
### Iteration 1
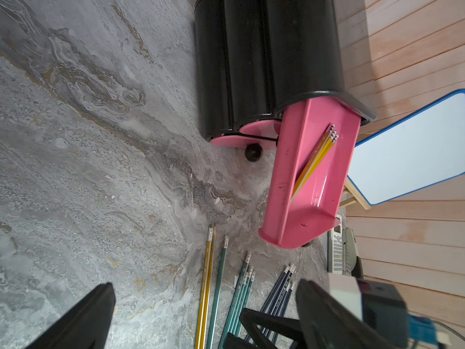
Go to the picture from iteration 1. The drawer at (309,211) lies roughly 0.271 m from the fingertips.

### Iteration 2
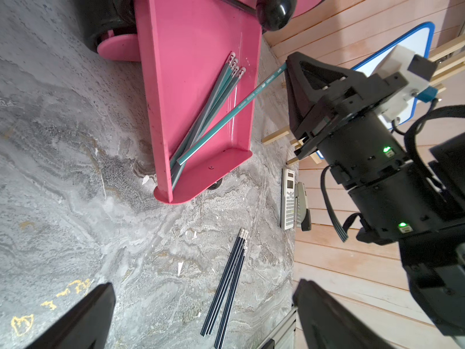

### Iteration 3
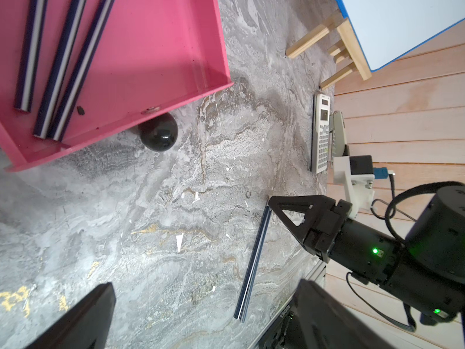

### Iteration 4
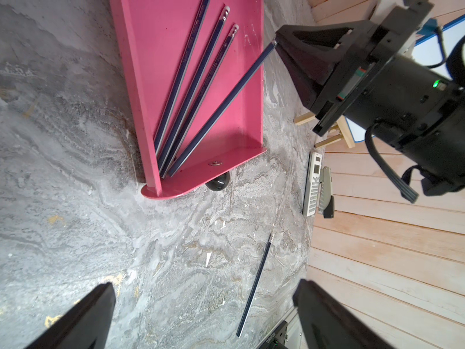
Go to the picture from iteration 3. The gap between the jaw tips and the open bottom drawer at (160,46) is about 0.170 m.
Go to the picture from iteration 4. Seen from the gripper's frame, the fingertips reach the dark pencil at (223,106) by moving 0.018 m to the right, 0.060 m up and 0.139 m forward.
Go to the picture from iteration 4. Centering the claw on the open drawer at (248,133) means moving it 0.060 m to the right and 0.019 m up.
